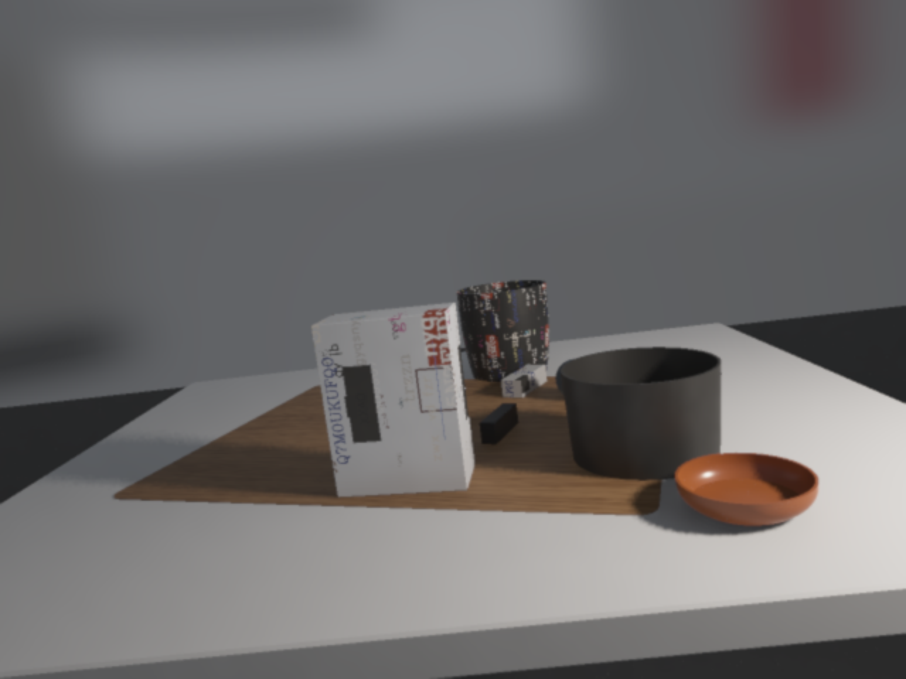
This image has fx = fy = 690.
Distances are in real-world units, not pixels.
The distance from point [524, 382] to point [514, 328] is 8 centimeters.
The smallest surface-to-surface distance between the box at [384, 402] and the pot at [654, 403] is 8 centimeters.
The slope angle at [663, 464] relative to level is 87 degrees.
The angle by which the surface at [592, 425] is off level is 87 degrees.
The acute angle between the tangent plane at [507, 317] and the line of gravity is 1 degree.
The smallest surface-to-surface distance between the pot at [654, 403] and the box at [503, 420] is 7 centimeters.
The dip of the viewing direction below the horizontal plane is 10 degrees.
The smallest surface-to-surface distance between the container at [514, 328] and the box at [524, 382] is 1 centimeter.
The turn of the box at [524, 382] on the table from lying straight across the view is 60 degrees.
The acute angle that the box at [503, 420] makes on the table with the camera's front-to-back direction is 26 degrees.
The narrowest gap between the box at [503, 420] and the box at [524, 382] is 9 centimeters.
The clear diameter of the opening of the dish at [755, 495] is 8 centimeters.
